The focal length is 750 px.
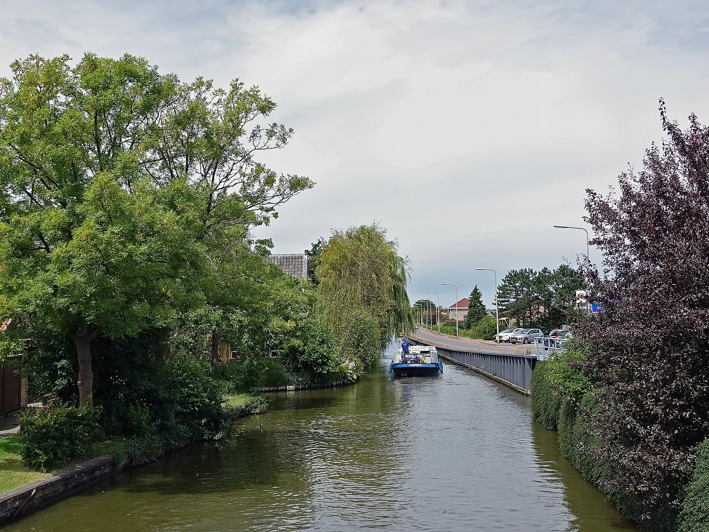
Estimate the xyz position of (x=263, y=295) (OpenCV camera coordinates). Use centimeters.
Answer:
(-305, 99, 2507)

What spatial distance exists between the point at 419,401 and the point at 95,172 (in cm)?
2201

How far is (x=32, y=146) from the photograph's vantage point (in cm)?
1657

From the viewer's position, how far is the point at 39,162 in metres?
16.8

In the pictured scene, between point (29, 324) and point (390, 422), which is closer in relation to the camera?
point (29, 324)

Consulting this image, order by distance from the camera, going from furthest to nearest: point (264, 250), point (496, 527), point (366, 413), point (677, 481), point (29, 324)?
point (366, 413) > point (264, 250) > point (29, 324) > point (496, 527) > point (677, 481)

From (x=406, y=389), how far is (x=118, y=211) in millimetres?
29239

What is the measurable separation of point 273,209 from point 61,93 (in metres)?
8.99

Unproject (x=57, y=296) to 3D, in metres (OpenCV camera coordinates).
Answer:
(-6.05, 0.61, 14.93)

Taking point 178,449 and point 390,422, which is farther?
point 390,422

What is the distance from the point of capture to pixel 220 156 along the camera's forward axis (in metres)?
23.9

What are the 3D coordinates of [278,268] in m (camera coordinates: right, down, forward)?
(-2.71, 0.11, 26.64)

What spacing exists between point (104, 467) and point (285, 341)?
70.8ft

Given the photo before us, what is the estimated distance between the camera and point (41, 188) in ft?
57.1

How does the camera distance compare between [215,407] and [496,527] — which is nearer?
[496,527]

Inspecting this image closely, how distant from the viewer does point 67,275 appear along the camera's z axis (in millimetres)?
14604

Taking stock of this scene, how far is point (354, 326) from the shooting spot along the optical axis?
4726 cm

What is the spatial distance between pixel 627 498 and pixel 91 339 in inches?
487

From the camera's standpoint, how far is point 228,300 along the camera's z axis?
22.9 metres

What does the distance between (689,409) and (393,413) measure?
2060 centimetres

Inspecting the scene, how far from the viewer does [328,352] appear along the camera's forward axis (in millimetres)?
41716

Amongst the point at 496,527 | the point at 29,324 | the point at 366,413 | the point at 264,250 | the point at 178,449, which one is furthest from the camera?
the point at 366,413

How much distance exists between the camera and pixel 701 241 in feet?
37.3
